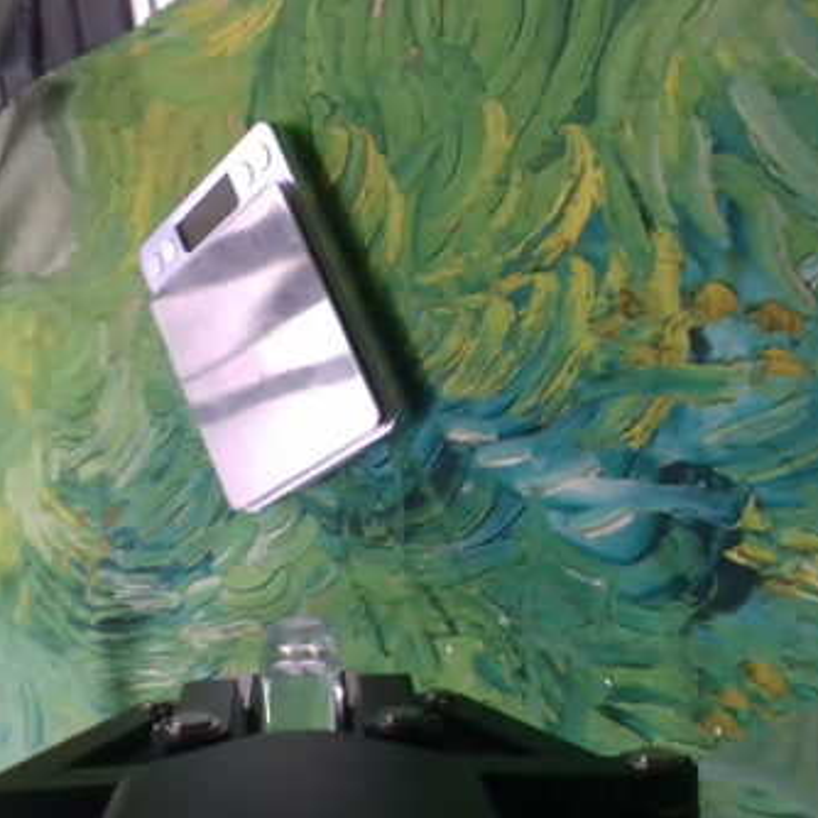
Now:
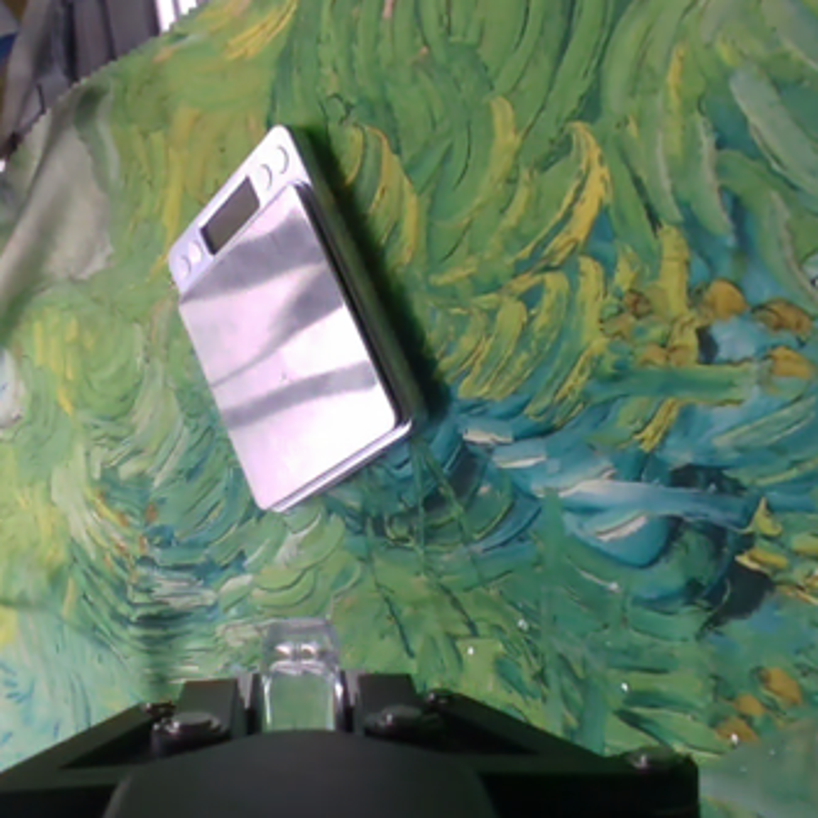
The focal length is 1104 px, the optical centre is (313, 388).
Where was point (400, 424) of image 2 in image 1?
[383, 422]
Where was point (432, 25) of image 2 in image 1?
[423, 26]
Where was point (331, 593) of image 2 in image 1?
[305, 594]
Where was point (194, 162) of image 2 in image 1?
[168, 159]
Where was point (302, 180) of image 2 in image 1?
[285, 177]
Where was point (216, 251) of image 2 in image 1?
[192, 248]
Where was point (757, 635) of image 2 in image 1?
[744, 629]
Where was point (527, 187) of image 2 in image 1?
[519, 188]
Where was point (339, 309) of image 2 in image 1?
[320, 305]
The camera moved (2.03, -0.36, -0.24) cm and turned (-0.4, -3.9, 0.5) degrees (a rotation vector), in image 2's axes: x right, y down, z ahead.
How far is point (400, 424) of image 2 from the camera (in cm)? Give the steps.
Same point in image 1: (383, 422)
Lens distortion: small
Corrected for the turn = (383, 422) rotated by (0.4, 3.9, -0.5) degrees = (459, 414)
Shift in x = 459 - 400 = 59 px
Pixels from centre = 459 - 313 = 146 px
Depth = (focal length * move right - pixels from centre * move ahead) / shift = (1104 * 2.03 - 146 * (-0.24)) / 59 = (2241.12 - (-35.04)) / 59 = 2276.16 / 59 = 38.6 cm
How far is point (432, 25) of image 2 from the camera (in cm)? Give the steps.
Same point in image 1: (423, 26)
Lens distortion: small
Corrected for the turn = (423, 26) rotated by (0.4, 3.9, -0.5) degrees = (497, 13)
Shift in x = 497 - 432 = 65 px
Pixels from centre = 497 - 313 = 184 px
Depth = (focal length * move right - pixels from centre * move ahead) / shift = (1104 * 2.03 - 184 * (-0.24)) / 65 = (2241.12 - (-44.16)) / 65 = 2285.28 / 65 = 35.2 cm
